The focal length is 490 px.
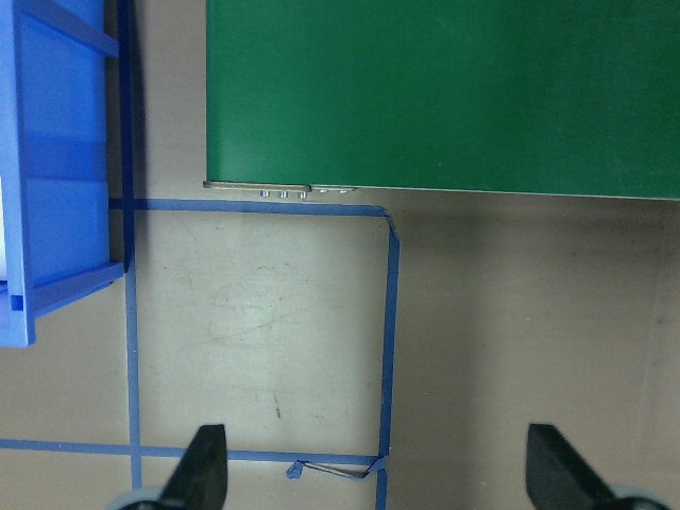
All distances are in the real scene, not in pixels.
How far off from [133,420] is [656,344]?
49.6cm

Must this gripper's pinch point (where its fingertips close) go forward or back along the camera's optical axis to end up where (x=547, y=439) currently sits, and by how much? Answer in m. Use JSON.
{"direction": "back", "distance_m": 0.027}

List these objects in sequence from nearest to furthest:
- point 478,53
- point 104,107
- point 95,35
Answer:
1. point 478,53
2. point 95,35
3. point 104,107

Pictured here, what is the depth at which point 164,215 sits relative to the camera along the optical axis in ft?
1.453

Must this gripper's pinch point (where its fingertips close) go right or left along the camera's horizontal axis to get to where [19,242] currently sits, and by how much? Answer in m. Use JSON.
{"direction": "left", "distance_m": 0.215}

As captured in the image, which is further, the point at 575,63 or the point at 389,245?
the point at 389,245

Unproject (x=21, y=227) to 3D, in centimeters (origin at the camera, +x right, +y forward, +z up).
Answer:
(-20.1, 30.8, 1.8)

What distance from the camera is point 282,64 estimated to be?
1.157ft

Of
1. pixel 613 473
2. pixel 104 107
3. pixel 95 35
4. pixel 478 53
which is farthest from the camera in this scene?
pixel 613 473

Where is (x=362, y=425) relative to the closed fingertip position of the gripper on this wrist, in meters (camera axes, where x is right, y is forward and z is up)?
(0.007, 0.309, -0.103)

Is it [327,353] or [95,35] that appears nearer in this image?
[95,35]

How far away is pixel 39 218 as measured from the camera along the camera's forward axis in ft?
1.115

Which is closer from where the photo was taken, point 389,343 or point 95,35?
point 95,35

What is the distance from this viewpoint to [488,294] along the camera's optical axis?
44.8 centimetres

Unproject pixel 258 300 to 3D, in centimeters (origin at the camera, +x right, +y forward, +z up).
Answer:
(-7.7, 45.3, -4.0)

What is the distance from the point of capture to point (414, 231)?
441mm

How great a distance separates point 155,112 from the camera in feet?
1.407

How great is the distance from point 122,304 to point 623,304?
45.9 centimetres

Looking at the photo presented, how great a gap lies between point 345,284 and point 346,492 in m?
0.207

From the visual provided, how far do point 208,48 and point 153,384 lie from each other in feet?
1.001

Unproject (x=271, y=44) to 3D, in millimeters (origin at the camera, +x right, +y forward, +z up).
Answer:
(-51, 351, 152)

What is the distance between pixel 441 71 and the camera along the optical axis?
1.155ft

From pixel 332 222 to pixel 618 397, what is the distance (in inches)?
12.39

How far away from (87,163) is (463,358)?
367mm

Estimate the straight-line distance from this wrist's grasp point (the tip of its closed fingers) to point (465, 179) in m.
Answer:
0.244

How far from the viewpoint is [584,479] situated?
0.113 meters

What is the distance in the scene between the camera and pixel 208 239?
44.5 cm
